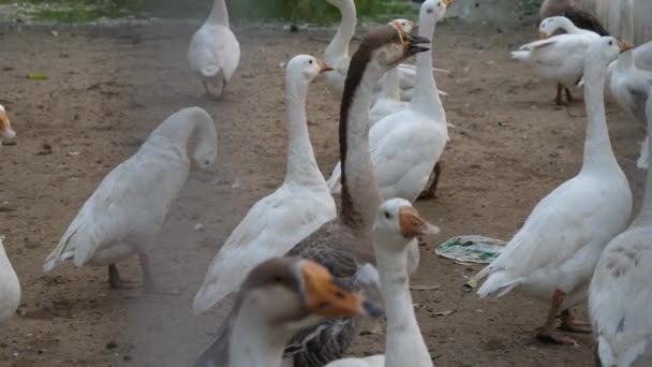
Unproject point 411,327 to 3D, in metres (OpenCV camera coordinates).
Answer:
(0.20, 0.34, 2.79)

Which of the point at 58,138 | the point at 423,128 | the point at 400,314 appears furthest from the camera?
the point at 58,138

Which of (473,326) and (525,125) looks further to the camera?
(525,125)

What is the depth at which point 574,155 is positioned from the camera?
607cm

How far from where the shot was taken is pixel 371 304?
192 cm

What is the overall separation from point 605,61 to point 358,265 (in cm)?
135

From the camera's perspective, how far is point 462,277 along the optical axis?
4.49m

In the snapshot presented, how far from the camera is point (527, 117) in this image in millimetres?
6867

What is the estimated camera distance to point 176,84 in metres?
7.73

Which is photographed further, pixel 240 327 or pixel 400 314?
pixel 400 314

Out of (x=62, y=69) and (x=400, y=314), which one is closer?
(x=400, y=314)

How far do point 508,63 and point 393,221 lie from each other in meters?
5.64

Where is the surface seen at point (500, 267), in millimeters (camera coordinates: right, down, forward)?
(540, 261, 3719)

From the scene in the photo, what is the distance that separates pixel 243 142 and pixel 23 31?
3404 mm

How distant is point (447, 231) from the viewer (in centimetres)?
502

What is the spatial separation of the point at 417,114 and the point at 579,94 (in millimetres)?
2875

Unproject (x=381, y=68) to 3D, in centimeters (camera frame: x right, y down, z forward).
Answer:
(18, -37, 386)

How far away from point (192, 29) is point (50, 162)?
6.46ft

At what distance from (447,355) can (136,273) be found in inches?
54.7

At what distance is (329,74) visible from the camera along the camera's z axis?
630 centimetres

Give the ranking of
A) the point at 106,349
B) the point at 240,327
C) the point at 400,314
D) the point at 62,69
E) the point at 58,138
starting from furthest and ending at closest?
the point at 62,69
the point at 58,138
the point at 106,349
the point at 400,314
the point at 240,327

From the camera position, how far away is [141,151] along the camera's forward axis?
4.19 meters

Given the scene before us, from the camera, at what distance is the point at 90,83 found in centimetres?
754
